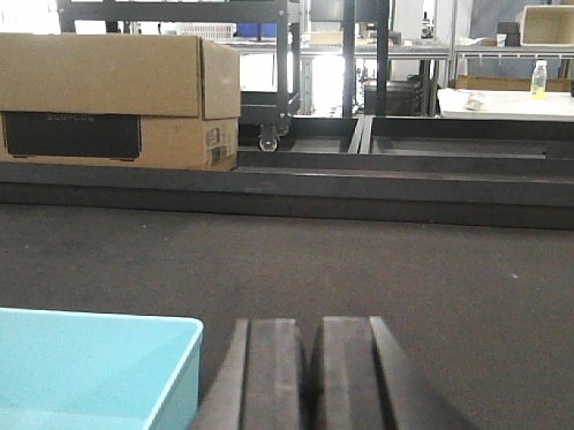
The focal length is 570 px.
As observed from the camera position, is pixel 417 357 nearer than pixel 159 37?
Yes

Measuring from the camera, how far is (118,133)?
0.974 metres

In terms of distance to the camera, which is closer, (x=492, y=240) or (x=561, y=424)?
(x=561, y=424)

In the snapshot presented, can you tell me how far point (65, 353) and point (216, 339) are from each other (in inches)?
6.47

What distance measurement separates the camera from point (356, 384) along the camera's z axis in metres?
0.091

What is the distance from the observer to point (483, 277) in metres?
0.742

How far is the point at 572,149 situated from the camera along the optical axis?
1.648 metres

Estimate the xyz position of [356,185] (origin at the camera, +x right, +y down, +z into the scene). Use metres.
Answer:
(0.112, -0.048, 0.906)

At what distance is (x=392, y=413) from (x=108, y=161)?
0.970 meters

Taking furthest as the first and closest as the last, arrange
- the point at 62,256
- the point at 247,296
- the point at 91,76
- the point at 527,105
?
1. the point at 527,105
2. the point at 91,76
3. the point at 62,256
4. the point at 247,296

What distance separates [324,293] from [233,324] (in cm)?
12.8

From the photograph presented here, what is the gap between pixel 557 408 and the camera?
50.6cm

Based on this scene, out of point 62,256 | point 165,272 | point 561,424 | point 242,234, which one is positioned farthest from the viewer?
point 242,234

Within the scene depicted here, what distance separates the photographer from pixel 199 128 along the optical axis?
3.142ft

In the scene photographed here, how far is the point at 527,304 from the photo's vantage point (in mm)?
675

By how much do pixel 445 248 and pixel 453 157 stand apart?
0.391m

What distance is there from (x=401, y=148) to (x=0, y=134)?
1090mm

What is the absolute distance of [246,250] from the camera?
32.73 inches

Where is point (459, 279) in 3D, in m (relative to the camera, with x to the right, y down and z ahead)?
(0.225, 0.085, 0.737)

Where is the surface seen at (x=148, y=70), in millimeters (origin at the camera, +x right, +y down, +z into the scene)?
(-228, -237, 935)

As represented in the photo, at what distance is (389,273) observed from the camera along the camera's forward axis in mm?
755

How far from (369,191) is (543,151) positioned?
0.980m

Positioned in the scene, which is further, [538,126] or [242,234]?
[538,126]
